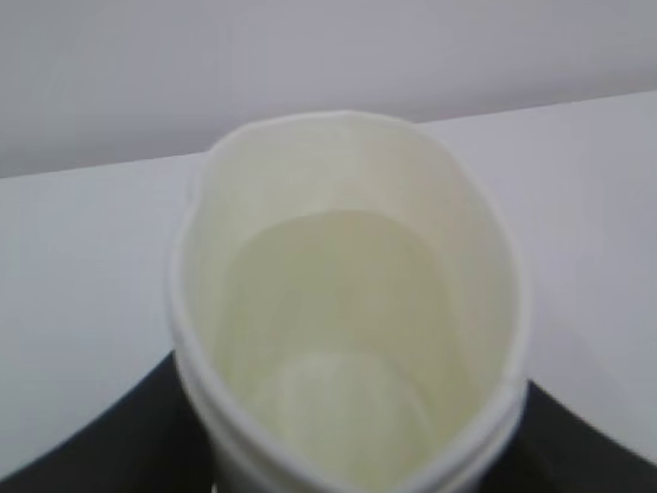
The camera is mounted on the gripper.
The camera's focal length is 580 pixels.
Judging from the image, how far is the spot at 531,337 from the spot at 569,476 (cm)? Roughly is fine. Around 16 cm, point to point.
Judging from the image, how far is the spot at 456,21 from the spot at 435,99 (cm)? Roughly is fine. Around 5 cm, point to point.
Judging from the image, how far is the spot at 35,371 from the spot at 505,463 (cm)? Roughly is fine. Around 19 cm, point to point.
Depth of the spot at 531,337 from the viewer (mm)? Around 221 mm.
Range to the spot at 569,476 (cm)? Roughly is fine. It's roughly 7 cm from the lens.
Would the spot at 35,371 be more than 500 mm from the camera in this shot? no
